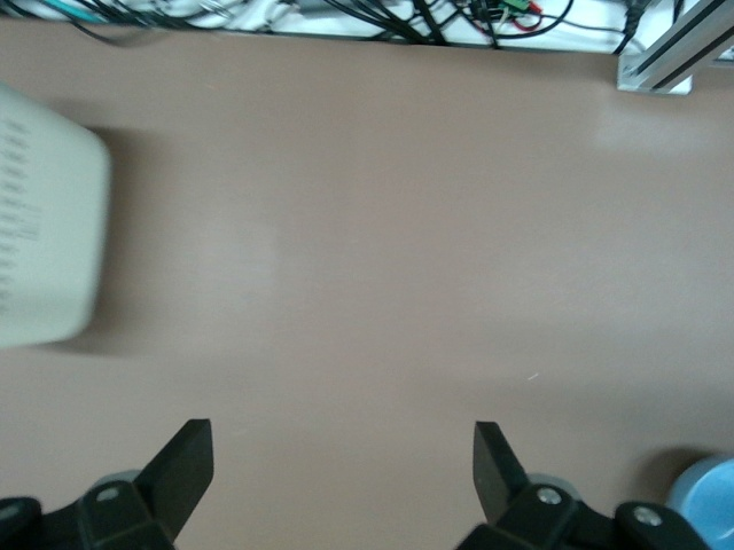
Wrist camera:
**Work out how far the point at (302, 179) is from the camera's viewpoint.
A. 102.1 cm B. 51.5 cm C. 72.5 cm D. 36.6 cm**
B

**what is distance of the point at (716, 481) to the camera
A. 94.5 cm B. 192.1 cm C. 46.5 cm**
C

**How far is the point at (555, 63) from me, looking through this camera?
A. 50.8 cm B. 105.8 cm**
A

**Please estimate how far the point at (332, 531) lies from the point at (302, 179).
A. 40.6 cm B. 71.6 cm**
A

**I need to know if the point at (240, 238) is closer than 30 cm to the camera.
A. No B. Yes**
A

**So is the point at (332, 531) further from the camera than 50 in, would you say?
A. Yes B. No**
B

